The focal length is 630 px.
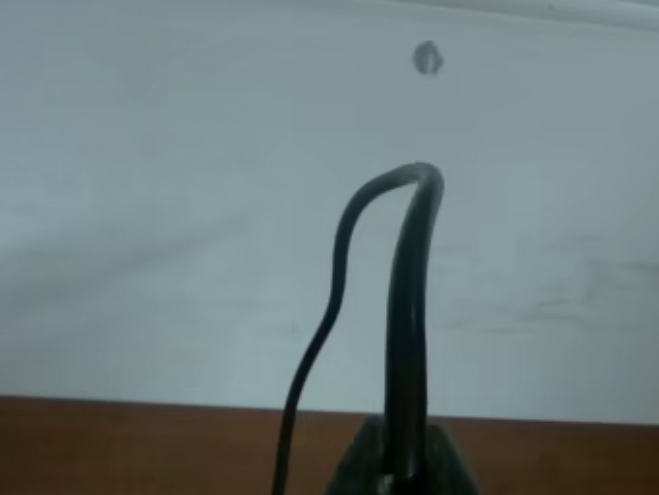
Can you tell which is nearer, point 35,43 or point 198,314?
point 35,43

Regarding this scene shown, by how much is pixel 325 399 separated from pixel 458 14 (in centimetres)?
34.9

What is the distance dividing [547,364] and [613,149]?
21.0 centimetres

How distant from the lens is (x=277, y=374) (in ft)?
1.784

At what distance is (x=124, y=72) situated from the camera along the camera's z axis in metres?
0.384

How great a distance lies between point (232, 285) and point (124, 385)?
0.156 m

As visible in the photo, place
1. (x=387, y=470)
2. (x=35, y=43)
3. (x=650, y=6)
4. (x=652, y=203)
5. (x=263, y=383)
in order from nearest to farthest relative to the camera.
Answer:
(x=387, y=470)
(x=650, y=6)
(x=35, y=43)
(x=652, y=203)
(x=263, y=383)

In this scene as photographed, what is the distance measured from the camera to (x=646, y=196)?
0.412 metres

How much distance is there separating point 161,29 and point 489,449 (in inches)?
16.61

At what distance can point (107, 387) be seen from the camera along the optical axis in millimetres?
563

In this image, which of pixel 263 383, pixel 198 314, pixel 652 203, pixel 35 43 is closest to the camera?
pixel 35 43

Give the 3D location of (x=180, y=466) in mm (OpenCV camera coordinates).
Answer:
(-116, 175, 525)

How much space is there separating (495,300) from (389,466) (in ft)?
1.379

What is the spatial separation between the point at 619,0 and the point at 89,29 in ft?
1.004

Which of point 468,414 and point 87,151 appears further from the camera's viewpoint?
point 468,414

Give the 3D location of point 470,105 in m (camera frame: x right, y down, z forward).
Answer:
(0.088, -0.088, 0.381)

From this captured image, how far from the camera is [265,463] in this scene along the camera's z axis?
1.737 feet

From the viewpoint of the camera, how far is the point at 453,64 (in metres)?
0.366

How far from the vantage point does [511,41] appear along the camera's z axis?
35.5 cm

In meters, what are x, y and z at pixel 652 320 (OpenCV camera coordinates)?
(0.264, 0.060, 0.484)

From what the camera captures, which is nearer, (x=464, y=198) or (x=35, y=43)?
(x=35, y=43)

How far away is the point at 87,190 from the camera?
0.440m

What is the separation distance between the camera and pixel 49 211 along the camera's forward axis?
1.487 ft
